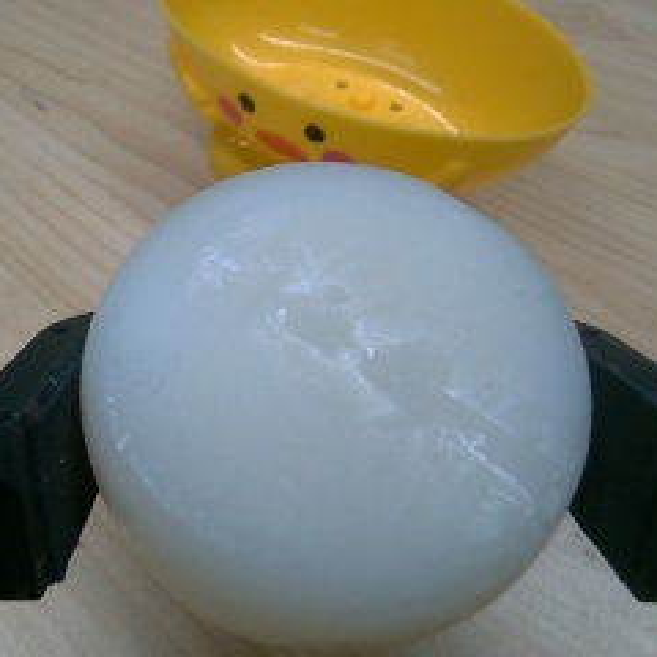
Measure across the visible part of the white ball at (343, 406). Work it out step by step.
True size ≈ 6.2 cm
Edges: (83, 406), (589, 406)
Apparent size = 589 − 83 = 506 px
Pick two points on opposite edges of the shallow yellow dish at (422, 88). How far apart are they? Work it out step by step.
True size ≈ 10.5 cm
Edges: (187, 95), (589, 95)
Apparent size = 589 − 187 = 402 px
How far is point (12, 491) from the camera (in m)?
0.068
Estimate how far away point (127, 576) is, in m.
0.140
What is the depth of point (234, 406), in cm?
6.6
